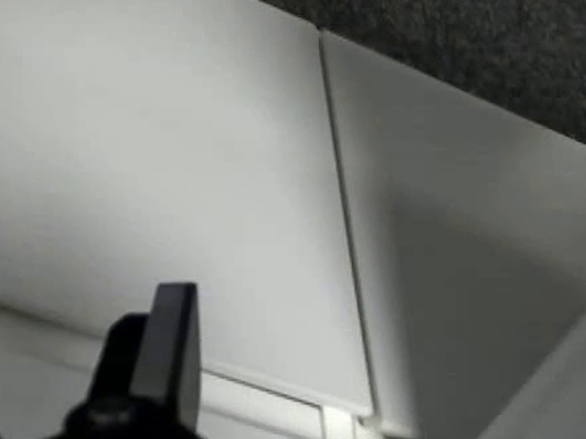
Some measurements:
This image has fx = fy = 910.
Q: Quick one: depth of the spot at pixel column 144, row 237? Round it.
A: 0.52 metres
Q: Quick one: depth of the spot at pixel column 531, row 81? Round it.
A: 1.09 metres
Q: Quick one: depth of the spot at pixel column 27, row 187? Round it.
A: 0.50 metres
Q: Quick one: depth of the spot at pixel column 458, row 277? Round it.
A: 0.64 metres
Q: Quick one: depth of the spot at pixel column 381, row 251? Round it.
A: 0.62 metres
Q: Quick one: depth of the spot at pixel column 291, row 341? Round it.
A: 0.50 metres
